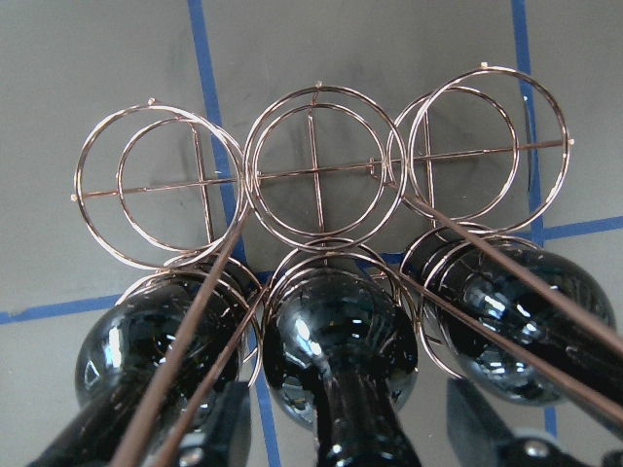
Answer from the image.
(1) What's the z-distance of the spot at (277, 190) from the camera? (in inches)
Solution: 13.8
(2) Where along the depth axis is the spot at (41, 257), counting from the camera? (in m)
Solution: 0.353
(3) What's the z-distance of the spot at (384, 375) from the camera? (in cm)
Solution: 16.8
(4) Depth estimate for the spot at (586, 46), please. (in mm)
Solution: 342
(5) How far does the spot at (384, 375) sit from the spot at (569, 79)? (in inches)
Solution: 11.8
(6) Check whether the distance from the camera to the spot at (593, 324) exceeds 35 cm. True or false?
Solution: False.
